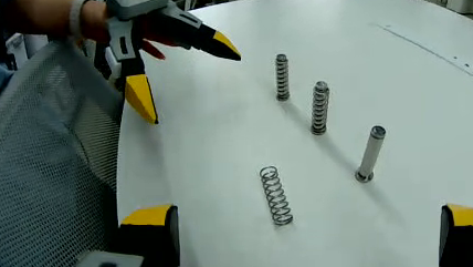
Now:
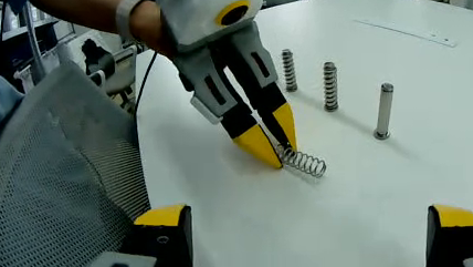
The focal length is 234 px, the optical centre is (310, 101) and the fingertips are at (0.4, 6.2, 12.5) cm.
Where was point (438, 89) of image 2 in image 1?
[444, 127]
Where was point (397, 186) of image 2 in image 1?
[363, 244]
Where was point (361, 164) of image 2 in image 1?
[334, 210]
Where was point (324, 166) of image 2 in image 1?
[290, 217]
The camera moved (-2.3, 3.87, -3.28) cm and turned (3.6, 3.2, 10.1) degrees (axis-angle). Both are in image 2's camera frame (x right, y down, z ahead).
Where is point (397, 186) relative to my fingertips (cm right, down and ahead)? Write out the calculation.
In image 1: (363, 244)
Lens distortion: too large to triangulate
Depth ≈ 18.3 cm
Right of the camera ≈ 7.5 cm
Down from the camera ≈ 7.4 cm
From the fingertips = (right, down, depth) − fingertips = (7.5, 7.4, 18.3) − (0.4, 6.2, 12.5) = (7.1, 1.2, 5.8) cm
Would closing now pinch that exact spot? no
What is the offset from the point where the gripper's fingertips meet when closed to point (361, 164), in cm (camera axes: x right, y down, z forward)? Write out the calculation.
In image 1: (334, 210)
Lens distortion: too large to triangulate
Depth ≈ 21.0 cm
Right of the camera ≈ 4.8 cm
Down from the camera ≈ 5.9 cm
From the fingertips = (right, down, depth) − fingertips = (4.8, 5.9, 21.0) − (0.4, 6.2, 12.5) = (4.4, -0.3, 8.5) cm
Would closing now pinch that exact spot? no
